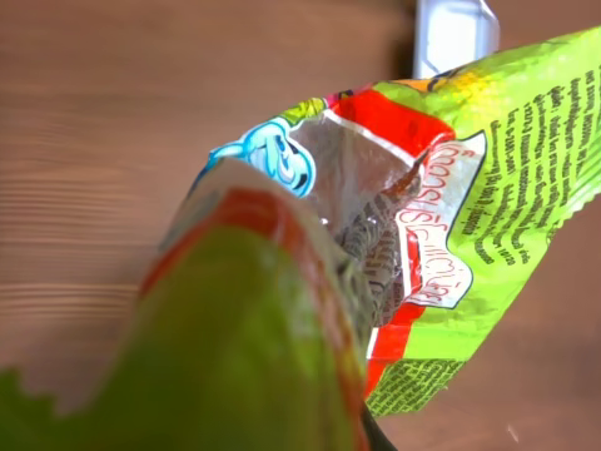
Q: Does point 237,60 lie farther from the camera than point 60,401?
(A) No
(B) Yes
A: B
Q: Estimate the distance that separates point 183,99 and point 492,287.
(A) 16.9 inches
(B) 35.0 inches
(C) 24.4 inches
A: A
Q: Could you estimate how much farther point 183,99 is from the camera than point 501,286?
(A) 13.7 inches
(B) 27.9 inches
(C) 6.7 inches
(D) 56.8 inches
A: A
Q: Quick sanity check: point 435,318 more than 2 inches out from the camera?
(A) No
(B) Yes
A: B
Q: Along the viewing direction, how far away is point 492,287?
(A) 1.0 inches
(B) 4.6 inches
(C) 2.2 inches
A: B
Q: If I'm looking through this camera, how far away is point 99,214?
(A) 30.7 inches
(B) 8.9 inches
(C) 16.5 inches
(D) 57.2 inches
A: C
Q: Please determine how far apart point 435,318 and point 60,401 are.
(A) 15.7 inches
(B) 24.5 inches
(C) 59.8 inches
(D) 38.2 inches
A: A
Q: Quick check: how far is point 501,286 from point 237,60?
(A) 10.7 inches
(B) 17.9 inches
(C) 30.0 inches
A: B
